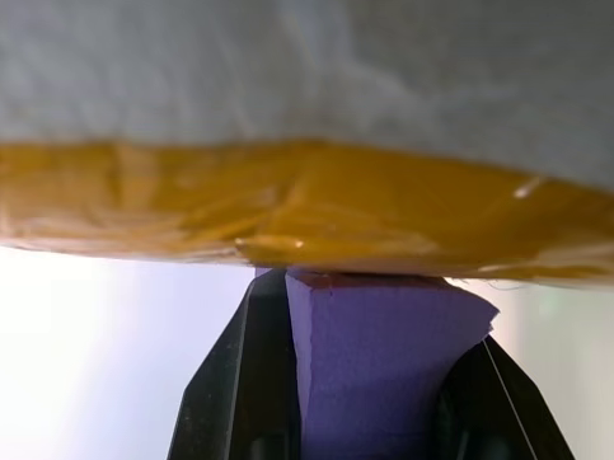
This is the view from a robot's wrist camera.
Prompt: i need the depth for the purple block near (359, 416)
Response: Roughly 6.6 cm.

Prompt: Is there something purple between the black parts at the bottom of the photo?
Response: Yes, there is a purple piece between the black parts.

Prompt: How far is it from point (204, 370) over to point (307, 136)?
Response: The distance is about 3.3 cm.

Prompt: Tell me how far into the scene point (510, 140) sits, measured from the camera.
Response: I'd say 5.3 cm.

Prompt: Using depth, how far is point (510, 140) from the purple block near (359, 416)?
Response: About 3.9 cm, straight-line.

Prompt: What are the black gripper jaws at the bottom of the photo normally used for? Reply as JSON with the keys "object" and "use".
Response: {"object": "gripper jaws", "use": "grasping and holding objects"}

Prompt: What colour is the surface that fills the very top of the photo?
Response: Grey

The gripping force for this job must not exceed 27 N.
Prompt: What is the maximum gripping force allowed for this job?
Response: The maximum gripping force allowed is 27 N.

